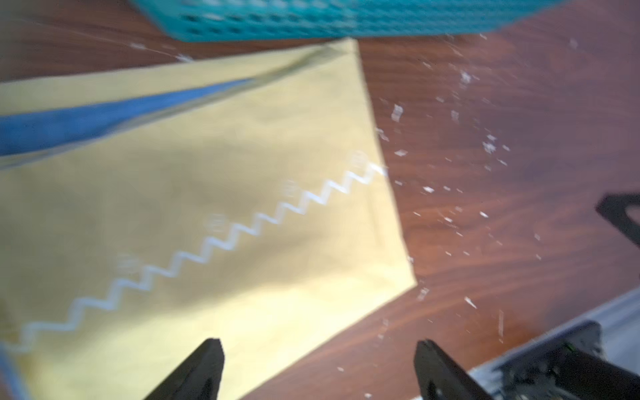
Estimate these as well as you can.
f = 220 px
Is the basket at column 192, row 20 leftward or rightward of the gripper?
left
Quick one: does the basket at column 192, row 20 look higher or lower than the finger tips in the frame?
Higher
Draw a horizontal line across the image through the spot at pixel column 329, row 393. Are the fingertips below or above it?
Above
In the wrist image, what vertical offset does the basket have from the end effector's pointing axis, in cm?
up 11.6
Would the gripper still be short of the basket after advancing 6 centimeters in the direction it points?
Yep
